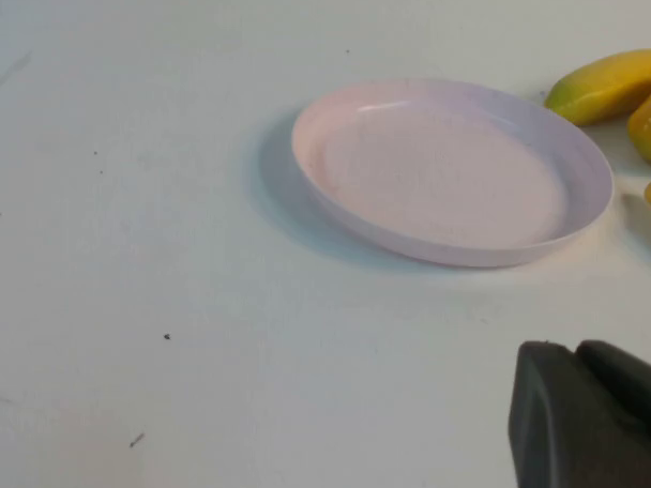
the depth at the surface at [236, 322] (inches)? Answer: approx. 11.3 in
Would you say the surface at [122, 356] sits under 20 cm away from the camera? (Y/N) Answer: N
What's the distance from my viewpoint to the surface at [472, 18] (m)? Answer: approx. 0.599 m
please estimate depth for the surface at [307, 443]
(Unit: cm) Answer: approx. 24.4 cm
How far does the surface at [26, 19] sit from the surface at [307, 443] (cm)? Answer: approx. 42.7 cm
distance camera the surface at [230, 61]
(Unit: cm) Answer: approx. 48.6 cm
